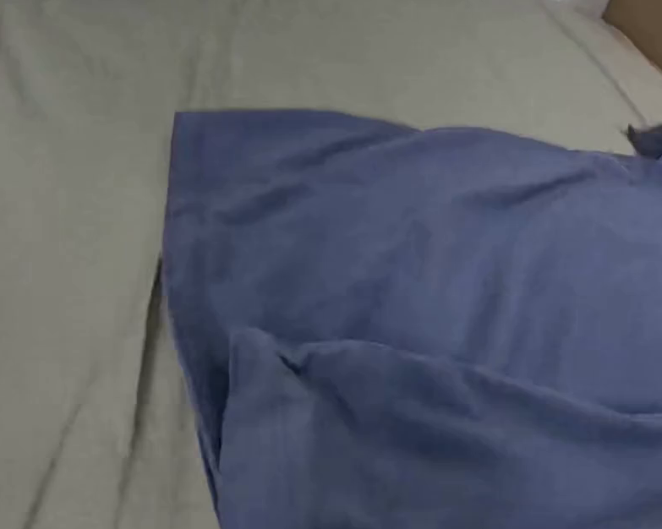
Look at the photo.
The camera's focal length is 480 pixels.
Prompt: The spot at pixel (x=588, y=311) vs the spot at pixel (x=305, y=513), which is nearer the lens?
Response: spot at pixel (x=305, y=513)

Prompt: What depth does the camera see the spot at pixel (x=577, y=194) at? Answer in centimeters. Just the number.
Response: 35.2

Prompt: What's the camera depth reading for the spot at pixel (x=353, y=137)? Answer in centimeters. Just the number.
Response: 34.2

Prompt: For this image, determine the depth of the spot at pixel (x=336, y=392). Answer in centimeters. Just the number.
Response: 20.5

